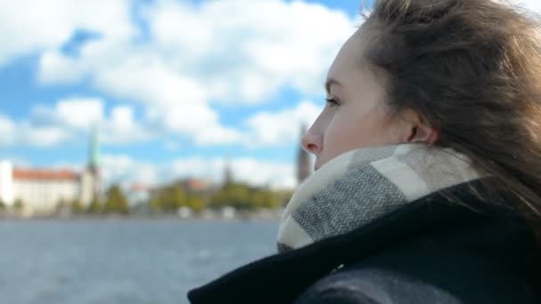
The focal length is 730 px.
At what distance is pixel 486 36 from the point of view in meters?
0.85

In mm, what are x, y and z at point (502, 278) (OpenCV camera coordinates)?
(258, 141, 814)

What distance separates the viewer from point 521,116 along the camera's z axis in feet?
2.72

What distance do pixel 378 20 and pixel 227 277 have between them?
1.30ft

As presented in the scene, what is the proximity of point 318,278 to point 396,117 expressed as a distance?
0.23 m

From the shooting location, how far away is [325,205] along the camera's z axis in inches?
30.9

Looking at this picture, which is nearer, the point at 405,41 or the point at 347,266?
the point at 347,266

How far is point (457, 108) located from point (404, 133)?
0.07 metres

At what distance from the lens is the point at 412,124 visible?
860 mm

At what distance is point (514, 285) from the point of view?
2.73ft

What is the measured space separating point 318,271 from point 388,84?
27cm

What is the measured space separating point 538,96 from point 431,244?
0.23 meters

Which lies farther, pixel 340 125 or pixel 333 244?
pixel 340 125

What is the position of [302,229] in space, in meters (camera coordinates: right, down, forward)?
(0.04, 0.09, 0.80)

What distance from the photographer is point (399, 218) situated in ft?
2.44

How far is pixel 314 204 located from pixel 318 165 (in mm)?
161

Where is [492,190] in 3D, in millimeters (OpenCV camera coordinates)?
(238, 41, 786)

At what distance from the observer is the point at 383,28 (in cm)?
94

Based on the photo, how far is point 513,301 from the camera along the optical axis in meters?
0.81

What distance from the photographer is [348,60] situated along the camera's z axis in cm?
95
